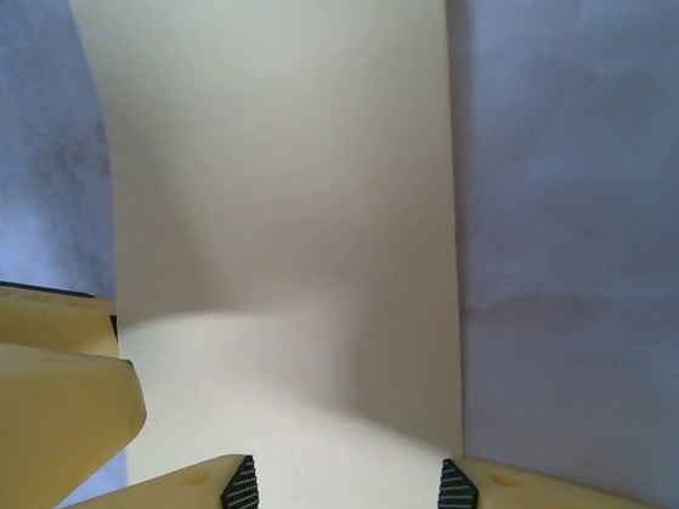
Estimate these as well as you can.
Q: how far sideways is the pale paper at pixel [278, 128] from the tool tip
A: Left by 0.6 in
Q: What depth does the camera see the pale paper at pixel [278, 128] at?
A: Roughly 3.8 in
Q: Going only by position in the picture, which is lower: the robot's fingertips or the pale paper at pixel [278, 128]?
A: The robot's fingertips
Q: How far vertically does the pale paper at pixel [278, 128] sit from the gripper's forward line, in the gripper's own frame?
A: Up by 2.4 in
